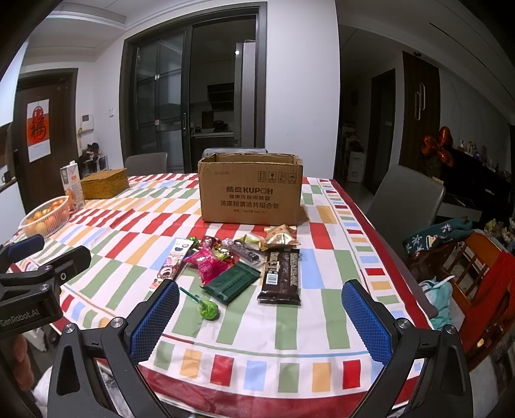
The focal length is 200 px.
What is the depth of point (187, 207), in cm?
56.8
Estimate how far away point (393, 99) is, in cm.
200.7
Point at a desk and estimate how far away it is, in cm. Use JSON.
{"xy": [290, 322], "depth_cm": 24.2}
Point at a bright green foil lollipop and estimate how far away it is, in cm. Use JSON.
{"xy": [209, 310], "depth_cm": 23.6}
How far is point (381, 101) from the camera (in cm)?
240.3
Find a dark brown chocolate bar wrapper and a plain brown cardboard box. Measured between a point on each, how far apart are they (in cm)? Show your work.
Dark brown chocolate bar wrapper: pixel (281, 277), depth: about 30.4 cm
Plain brown cardboard box: pixel (251, 193), depth: about 43.6 cm
Gap across the image: about 15.8 cm
Depth gap = 43.6 - 30.4 = 13.2 cm
Distance = sqrt(gap across the image^2 + depth gap^2) = sqrt(15.8^2 + 13.2^2) = 20.6 cm
